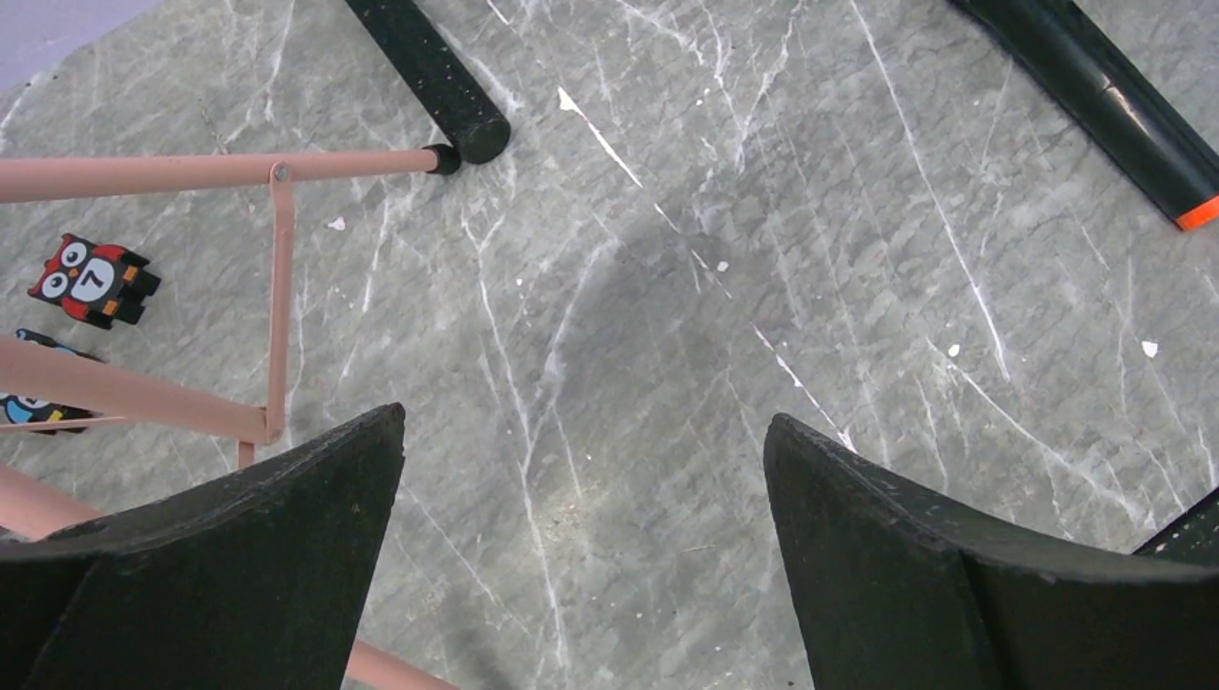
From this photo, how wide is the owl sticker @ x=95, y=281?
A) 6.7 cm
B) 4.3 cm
A)
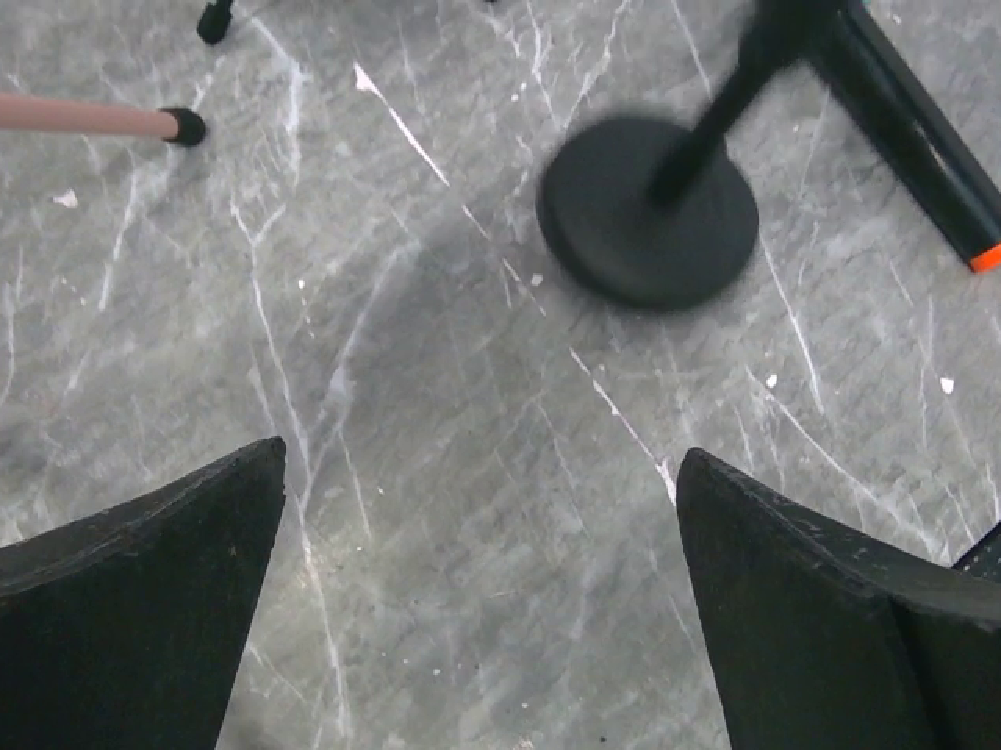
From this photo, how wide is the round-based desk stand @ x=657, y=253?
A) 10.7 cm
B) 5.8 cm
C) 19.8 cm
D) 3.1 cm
A)
